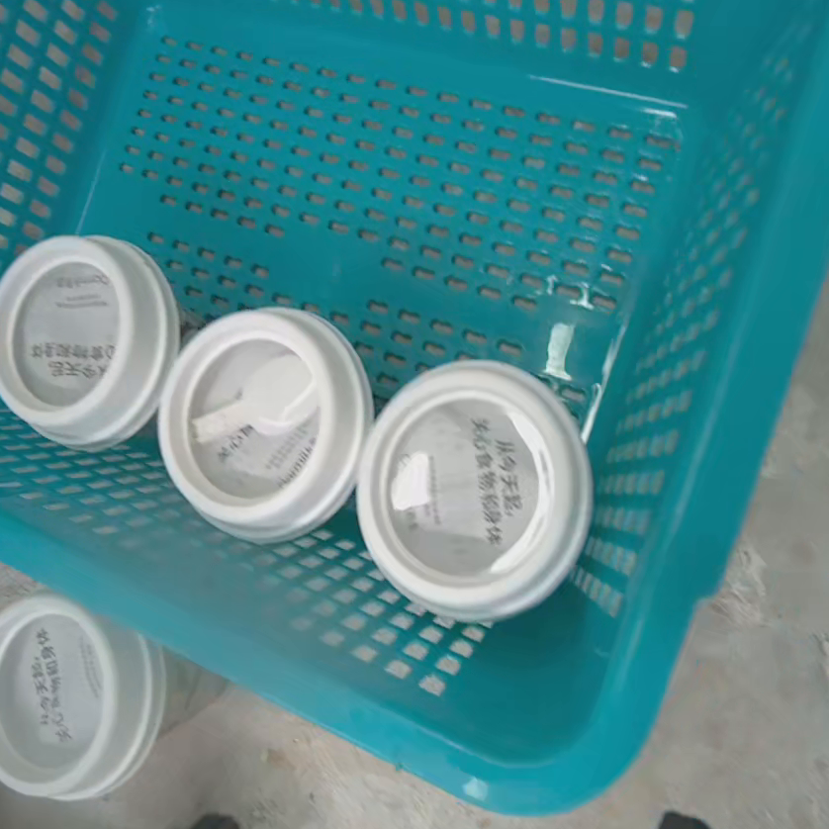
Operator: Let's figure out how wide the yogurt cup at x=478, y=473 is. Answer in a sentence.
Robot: The span of the yogurt cup at x=478, y=473 from edge to edge is 6.9 centimeters.
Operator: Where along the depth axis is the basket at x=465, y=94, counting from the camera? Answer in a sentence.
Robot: In camera coordinates, the basket at x=465, y=94 has a depth of 29.5 centimeters.
